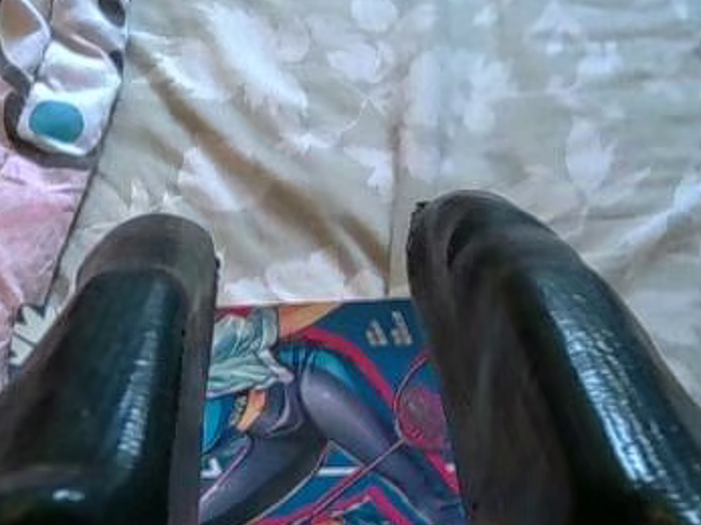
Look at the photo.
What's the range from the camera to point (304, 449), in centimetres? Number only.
32.3

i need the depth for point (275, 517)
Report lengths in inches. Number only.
12.2

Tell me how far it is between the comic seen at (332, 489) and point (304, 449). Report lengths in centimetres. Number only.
2.0

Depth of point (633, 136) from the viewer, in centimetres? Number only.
43.3

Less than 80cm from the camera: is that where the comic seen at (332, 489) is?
Yes.

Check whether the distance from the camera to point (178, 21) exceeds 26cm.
Yes.

